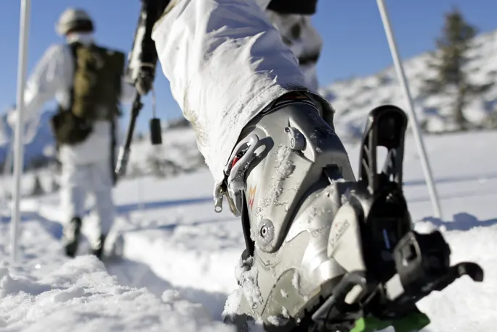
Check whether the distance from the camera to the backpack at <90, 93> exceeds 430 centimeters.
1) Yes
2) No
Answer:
2)
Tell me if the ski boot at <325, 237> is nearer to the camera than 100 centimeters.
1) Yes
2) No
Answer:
1)
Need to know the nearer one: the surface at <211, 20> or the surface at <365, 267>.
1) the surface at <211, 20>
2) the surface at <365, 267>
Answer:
2)
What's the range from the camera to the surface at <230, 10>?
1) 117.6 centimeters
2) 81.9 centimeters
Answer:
2)
